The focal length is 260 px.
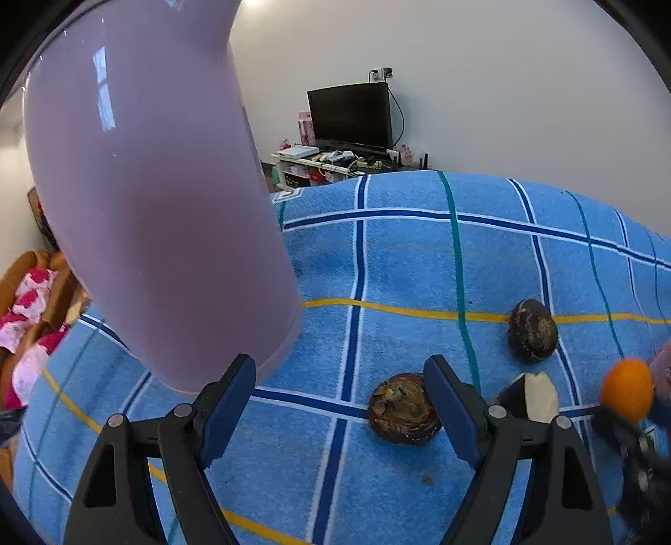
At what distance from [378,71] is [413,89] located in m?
0.287

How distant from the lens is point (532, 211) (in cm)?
16.9

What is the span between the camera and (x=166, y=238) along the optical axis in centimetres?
8.1

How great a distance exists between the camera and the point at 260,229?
4.67 inches

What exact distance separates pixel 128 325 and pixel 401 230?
184 millimetres

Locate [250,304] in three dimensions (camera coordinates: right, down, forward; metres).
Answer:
(-0.043, 0.008, 0.121)

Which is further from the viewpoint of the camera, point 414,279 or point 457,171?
point 457,171

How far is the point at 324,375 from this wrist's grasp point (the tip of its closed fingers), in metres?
0.021

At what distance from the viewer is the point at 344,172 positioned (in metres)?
1.426

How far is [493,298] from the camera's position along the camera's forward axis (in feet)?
0.514

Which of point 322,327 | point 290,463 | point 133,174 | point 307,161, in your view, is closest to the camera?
point 133,174

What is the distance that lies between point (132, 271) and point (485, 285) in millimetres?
203

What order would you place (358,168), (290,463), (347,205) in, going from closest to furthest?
(290,463) < (347,205) < (358,168)

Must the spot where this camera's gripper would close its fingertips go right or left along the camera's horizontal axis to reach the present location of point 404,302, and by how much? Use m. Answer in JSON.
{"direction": "right", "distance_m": 0.046}

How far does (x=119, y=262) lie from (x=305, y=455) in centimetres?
12.2

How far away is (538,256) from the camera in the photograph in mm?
158

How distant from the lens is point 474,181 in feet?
0.619

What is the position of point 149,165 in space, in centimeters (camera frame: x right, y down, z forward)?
(-6.6, -4.3, 6.4)

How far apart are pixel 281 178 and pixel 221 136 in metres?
2.387

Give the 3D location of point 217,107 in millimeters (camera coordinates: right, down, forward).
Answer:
(-48, -73, 76)

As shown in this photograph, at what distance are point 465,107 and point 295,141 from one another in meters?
1.852

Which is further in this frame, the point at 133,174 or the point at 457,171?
the point at 457,171

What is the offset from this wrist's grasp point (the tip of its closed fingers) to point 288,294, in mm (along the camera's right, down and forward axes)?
(-29, -32, 20)

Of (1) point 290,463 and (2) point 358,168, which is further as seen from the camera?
(2) point 358,168

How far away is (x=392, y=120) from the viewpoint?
1.362m

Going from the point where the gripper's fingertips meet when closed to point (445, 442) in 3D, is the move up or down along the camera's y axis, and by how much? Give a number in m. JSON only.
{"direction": "down", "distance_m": 0.041}

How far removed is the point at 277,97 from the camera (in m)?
2.124
